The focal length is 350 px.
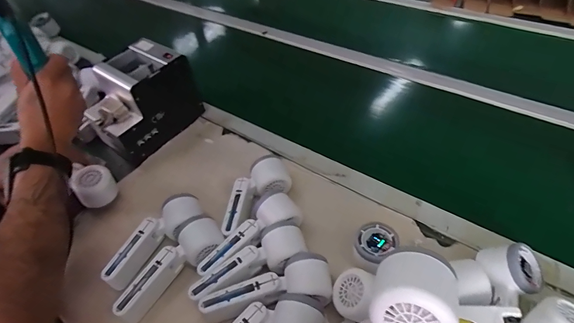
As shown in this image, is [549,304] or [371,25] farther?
[371,25]

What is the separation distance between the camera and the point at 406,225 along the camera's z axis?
1.707 feet

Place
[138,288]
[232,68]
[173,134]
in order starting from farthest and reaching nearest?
[232,68] → [173,134] → [138,288]

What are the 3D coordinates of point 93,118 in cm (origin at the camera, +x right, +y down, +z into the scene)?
(-37.2, -8.3, 67.1)

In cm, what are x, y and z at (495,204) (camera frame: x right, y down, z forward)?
(35.8, 7.3, 60.3)

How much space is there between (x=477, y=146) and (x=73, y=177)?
66.8 centimetres

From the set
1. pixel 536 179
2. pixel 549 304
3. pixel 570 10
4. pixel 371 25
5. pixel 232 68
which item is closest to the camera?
pixel 549 304

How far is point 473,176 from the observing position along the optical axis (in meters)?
0.622

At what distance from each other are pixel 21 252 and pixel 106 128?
0.885 ft

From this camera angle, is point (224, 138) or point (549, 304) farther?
point (224, 138)

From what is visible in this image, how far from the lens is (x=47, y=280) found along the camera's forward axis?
0.386m

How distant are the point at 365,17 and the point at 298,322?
2.465 m

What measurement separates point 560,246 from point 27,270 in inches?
28.41

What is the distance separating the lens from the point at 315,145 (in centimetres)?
105.0

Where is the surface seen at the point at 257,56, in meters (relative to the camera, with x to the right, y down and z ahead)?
(-0.104, -0.368, 1.225)

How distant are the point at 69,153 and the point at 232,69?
2.477 feet

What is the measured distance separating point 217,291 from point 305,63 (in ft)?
3.312

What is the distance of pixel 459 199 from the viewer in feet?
2.067

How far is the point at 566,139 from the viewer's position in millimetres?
558

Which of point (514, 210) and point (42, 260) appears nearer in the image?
point (42, 260)

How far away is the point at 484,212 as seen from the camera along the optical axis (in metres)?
0.611

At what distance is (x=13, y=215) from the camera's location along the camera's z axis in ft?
1.313

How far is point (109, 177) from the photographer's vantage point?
21.66 inches
